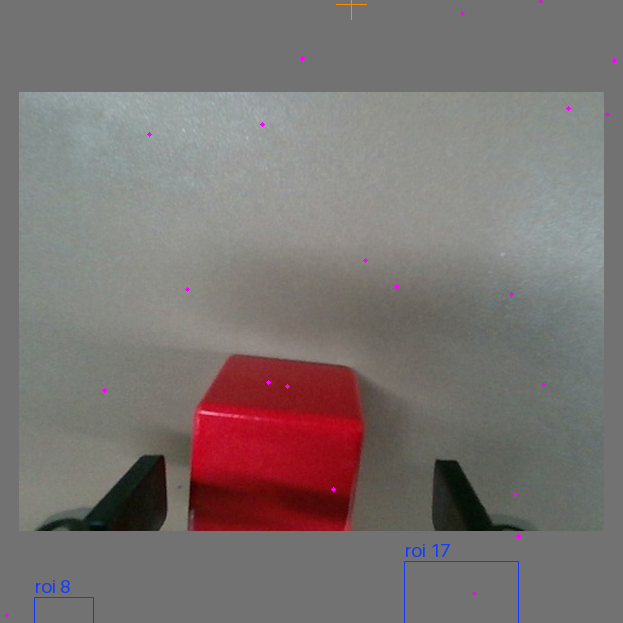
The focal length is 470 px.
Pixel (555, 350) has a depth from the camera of 17 cm.
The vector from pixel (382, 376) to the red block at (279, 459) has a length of 6 cm.
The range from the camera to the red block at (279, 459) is 13 cm.
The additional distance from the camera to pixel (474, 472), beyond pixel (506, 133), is 3 cm.
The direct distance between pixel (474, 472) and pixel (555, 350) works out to 6 cm.
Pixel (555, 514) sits 19 cm from the camera.
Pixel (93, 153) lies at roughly 16 cm from the camera.
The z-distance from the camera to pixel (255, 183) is 16 cm.
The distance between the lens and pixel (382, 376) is 18 cm.
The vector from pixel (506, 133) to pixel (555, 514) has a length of 15 cm.
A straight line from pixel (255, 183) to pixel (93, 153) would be 6 cm long.
